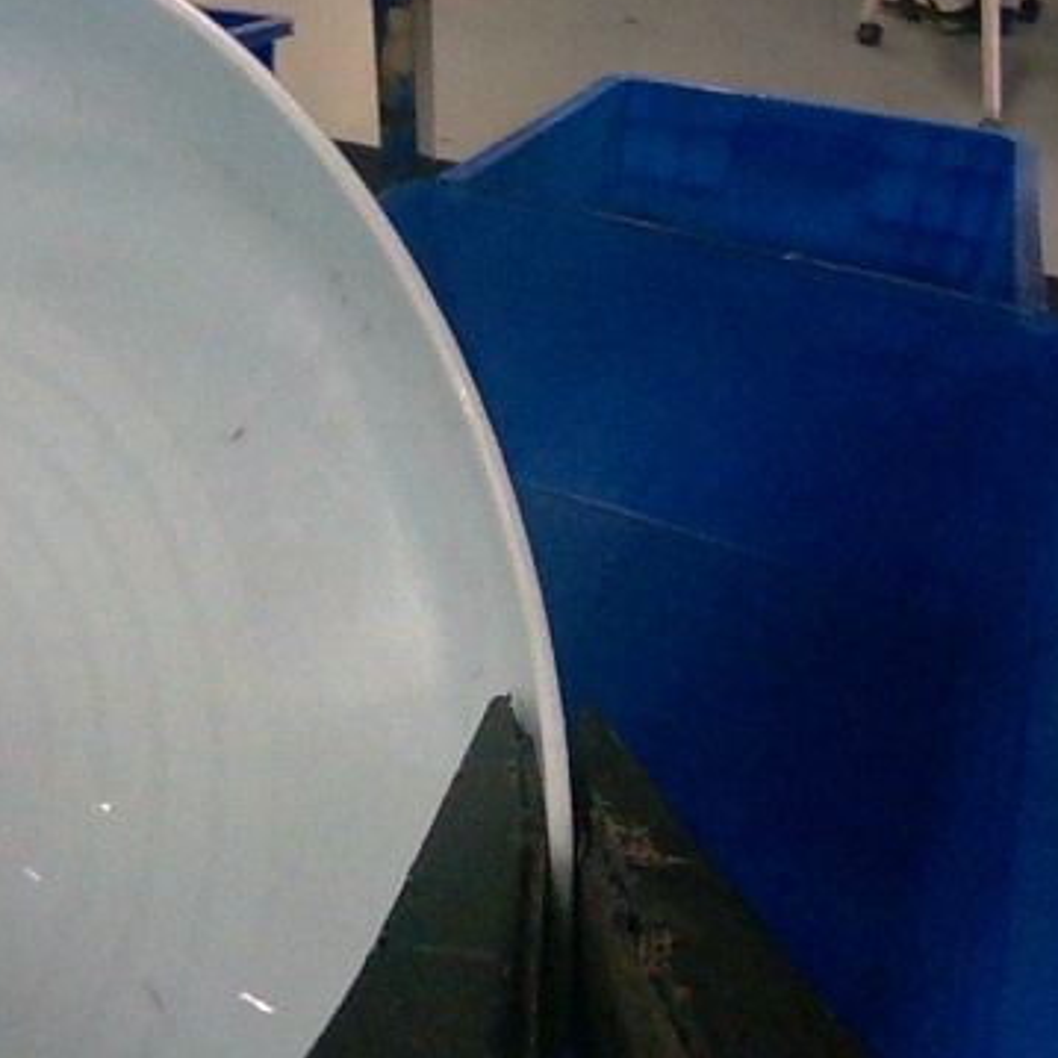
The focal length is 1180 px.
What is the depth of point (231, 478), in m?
0.118
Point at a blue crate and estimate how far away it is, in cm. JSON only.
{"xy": [888, 195], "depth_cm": 93.2}
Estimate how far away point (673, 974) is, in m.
0.069
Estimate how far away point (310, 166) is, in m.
0.098
